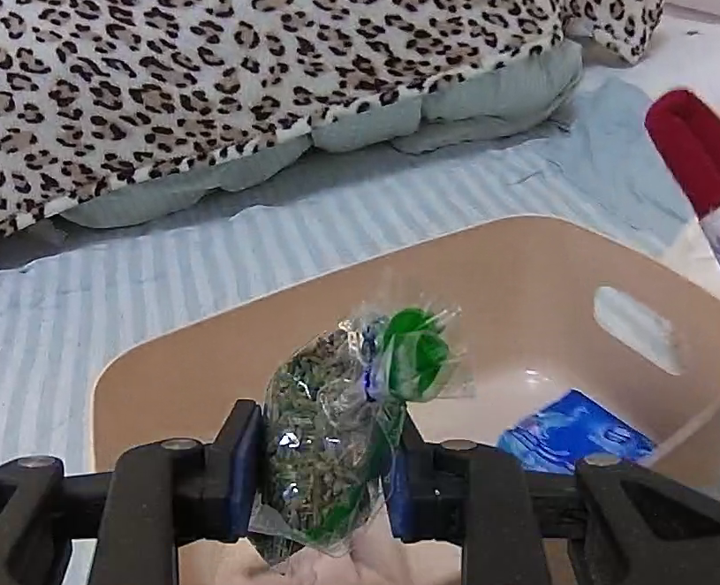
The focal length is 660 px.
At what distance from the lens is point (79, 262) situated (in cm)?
62.4

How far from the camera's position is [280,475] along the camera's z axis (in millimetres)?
122

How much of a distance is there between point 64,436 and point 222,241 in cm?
28.1

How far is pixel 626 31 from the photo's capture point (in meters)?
0.780

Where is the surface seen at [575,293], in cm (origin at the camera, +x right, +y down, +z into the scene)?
(13.5, 0.2, 40.0)

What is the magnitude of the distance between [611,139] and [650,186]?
10.4cm

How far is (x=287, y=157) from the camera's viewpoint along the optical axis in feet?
2.471

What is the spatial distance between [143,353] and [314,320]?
0.097m

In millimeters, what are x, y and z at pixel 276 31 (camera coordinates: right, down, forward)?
(-83, -262, 623)

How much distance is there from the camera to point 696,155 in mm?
189

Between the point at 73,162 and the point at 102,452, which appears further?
the point at 73,162

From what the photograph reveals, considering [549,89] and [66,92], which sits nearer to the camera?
[66,92]

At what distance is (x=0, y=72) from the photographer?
0.549 metres

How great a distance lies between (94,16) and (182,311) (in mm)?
303

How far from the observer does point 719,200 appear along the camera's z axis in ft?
0.599

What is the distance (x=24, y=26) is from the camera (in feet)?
1.796

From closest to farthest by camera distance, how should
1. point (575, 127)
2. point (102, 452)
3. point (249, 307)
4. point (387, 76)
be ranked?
1. point (102, 452)
2. point (249, 307)
3. point (387, 76)
4. point (575, 127)

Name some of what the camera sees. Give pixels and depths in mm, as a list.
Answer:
- beige plastic bin (506, 246): 411 mm
- blue packet (577, 432): 351 mm
